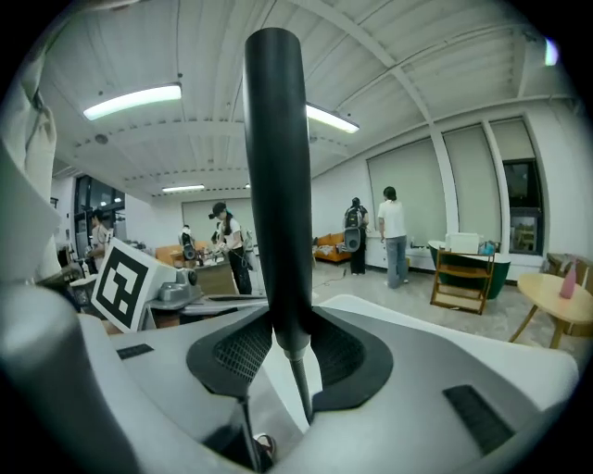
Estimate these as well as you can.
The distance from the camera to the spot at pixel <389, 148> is 2341 millimetres.
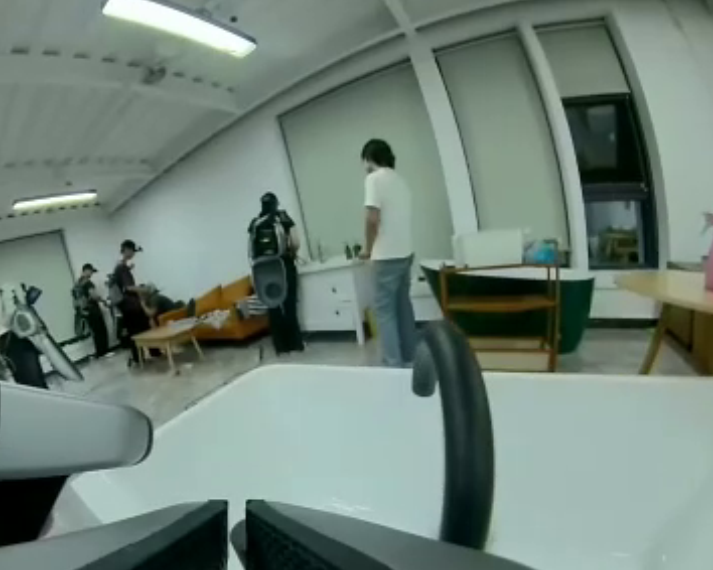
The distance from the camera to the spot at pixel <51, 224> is 3324 millimetres.
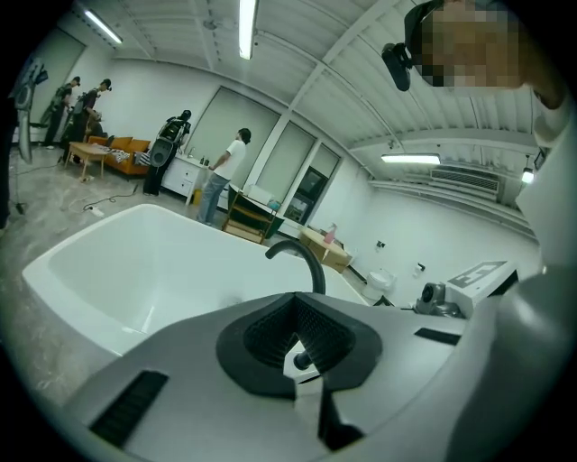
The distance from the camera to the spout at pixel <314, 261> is 248 millimetres.
